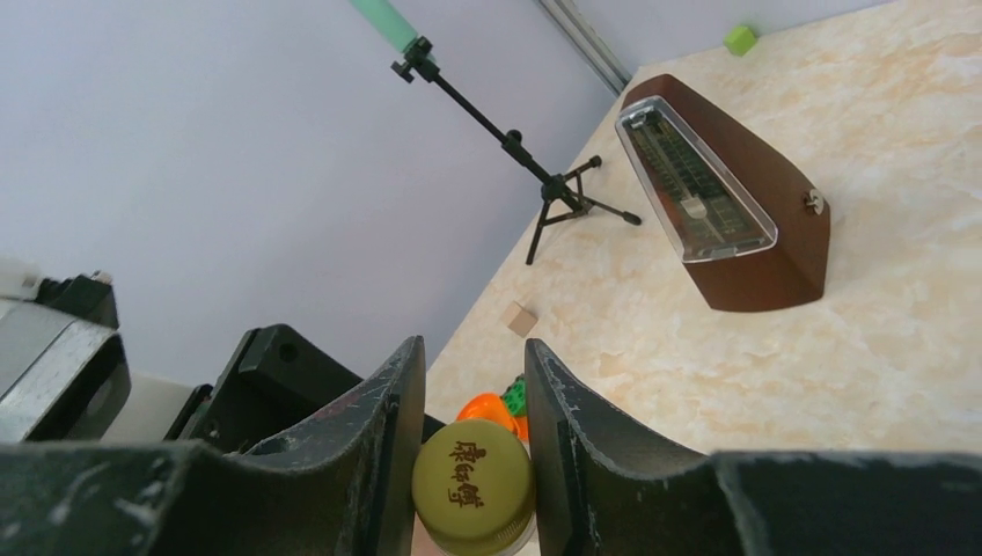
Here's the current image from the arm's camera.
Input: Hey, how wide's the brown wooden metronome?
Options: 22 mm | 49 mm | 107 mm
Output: 107 mm
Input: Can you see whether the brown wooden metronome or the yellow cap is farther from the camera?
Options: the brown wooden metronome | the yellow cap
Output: the brown wooden metronome
